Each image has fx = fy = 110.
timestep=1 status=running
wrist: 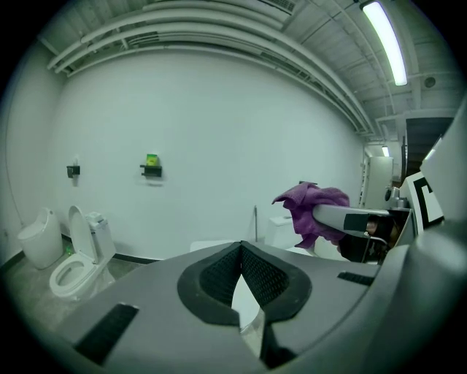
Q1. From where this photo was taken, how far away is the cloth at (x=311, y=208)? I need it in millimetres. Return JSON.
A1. {"value_mm": 145}

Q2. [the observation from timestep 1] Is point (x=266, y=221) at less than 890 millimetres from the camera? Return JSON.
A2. {"value": false}

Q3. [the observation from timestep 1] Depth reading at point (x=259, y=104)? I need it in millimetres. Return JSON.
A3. {"value_mm": 1088}

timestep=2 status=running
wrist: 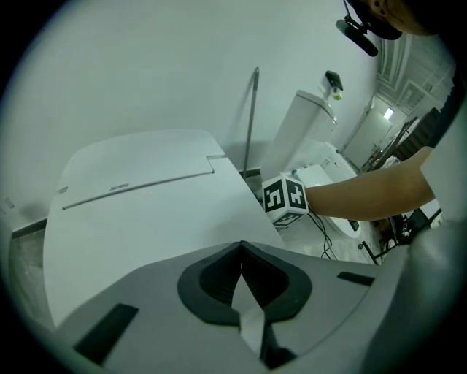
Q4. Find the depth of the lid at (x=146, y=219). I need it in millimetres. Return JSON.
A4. {"value_mm": 120}

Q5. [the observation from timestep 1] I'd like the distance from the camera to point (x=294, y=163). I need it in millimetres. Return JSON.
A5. {"value_mm": 1337}

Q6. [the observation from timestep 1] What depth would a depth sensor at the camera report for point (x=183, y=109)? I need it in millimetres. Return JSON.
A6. {"value_mm": 876}

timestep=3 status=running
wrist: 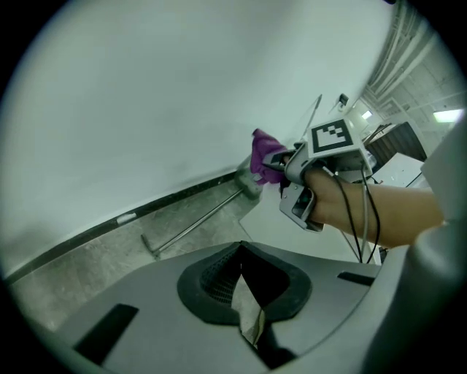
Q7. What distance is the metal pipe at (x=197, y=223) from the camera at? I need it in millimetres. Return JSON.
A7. {"value_mm": 503}

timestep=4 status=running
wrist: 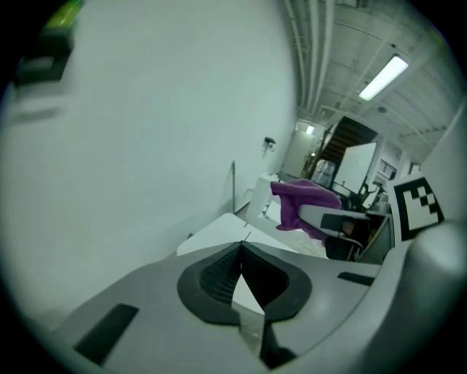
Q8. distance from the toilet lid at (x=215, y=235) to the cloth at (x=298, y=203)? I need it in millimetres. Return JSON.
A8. {"value_mm": 431}

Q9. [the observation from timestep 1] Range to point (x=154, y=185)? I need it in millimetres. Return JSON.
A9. {"value_mm": 905}

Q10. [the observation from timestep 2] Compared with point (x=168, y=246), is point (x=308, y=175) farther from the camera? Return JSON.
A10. {"value": true}

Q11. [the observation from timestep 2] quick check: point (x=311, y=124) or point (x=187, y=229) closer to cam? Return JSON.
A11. {"value": "point (x=187, y=229)"}

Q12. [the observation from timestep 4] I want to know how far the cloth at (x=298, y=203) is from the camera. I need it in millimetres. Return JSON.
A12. {"value_mm": 168}

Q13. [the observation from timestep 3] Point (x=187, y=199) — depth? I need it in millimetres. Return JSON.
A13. {"value_mm": 565}

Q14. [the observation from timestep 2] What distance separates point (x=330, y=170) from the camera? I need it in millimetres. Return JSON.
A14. {"value_mm": 1071}

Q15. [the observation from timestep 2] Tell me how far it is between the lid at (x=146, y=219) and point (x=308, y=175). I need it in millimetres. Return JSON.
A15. {"value_mm": 587}

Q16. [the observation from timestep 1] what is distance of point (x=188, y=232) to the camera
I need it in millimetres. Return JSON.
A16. {"value_mm": 1066}

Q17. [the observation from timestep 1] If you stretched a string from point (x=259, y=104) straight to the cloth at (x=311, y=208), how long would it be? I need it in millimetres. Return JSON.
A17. {"value_mm": 1364}

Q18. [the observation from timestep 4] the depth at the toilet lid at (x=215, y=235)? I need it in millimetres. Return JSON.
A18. {"value_mm": 489}

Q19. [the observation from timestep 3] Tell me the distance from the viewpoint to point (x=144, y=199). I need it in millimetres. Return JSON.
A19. {"value_mm": 354}

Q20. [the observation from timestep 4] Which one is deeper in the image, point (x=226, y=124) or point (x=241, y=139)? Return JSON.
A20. {"value": "point (x=241, y=139)"}

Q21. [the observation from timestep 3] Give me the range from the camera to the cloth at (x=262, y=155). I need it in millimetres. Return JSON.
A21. {"value_mm": 257}

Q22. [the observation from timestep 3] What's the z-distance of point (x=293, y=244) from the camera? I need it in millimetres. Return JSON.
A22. {"value_mm": 386}

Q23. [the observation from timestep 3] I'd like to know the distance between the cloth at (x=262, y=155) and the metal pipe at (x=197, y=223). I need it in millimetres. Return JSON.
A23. {"value_mm": 429}

